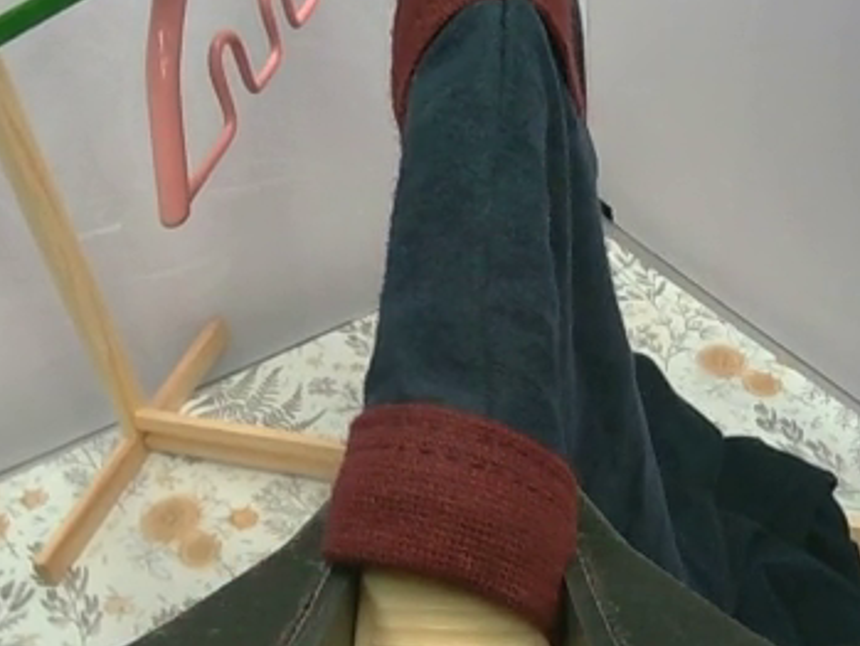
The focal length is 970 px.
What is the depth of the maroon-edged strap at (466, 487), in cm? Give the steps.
Physical span: about 1.7 cm
Opposite edges: (436, 579), (489, 422)
Apparent span = sqrt((489 - 436)^2 + (579 - 422)^2) = 166 px
Depth = focal length * physical span / apparent span = 970 * 1.7 / 166 = 9.9 cm
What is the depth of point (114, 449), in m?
0.745
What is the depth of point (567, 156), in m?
0.128
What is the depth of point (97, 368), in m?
0.707
